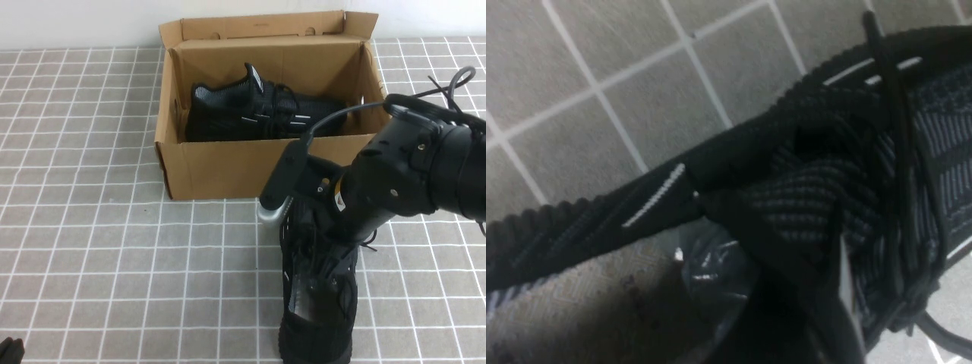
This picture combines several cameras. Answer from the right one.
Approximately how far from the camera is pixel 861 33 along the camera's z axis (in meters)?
0.20

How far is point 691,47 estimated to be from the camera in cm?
17.9

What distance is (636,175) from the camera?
0.18m

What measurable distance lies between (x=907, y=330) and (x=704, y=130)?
0.438 feet

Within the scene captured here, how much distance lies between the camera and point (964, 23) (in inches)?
8.11

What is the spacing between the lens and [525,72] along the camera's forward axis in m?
0.17

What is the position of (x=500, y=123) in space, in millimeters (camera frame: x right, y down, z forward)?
(-80, -23, 167)

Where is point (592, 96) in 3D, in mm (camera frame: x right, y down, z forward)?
(-49, -34, 173)

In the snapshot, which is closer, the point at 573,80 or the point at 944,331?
the point at 573,80

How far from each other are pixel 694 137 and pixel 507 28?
0.253 ft

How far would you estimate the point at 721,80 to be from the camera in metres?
0.18

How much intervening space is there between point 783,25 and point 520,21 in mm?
100

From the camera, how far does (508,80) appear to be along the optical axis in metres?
0.17

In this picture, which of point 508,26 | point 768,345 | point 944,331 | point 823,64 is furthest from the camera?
point 944,331

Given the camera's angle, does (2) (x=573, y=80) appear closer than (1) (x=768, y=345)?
No

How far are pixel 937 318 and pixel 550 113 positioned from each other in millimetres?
197

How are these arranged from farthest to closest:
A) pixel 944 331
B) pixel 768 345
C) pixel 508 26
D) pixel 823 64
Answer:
pixel 944 331 > pixel 823 64 > pixel 508 26 > pixel 768 345

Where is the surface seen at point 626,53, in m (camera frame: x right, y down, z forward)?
(-0.036, -0.051, 0.174)

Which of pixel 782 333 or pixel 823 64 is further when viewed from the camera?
pixel 823 64

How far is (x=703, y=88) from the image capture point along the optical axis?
0.18 m

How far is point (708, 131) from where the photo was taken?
0.605ft

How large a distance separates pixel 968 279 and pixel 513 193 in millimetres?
208
